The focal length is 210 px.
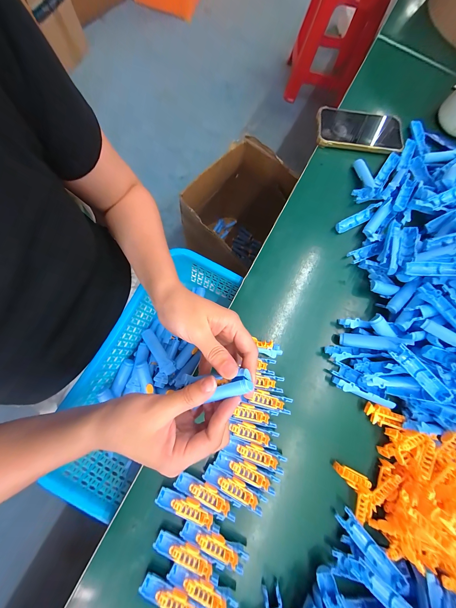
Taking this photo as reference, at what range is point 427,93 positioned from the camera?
1.745 feet

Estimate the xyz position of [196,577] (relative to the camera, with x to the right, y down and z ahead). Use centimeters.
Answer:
(-3.4, 29.0, 22.1)

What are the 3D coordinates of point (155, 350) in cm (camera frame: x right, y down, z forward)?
(-11.4, 7.4, 32.7)

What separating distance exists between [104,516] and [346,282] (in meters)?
0.45

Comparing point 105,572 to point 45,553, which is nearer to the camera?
point 105,572

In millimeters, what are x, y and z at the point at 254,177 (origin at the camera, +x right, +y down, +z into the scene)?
(102, -488, 807)

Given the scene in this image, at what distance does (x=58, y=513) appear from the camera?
1068 mm

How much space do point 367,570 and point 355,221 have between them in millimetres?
437

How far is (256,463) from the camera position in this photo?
0.808 feet

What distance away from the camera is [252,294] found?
0.30m

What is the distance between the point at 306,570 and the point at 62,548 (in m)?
1.38

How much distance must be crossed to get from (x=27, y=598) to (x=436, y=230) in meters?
1.78

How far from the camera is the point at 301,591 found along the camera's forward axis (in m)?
0.24

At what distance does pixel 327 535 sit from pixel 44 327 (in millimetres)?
438

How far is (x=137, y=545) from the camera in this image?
0.768 ft

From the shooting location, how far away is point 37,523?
1.04 metres

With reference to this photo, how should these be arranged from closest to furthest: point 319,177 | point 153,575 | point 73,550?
point 153,575, point 319,177, point 73,550

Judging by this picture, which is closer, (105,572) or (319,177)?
(105,572)

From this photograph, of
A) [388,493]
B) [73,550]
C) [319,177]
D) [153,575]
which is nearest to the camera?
[153,575]

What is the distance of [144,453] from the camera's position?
0.17 m

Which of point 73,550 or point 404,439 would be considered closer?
point 404,439

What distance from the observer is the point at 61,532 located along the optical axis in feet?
3.31

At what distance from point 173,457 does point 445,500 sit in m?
0.29
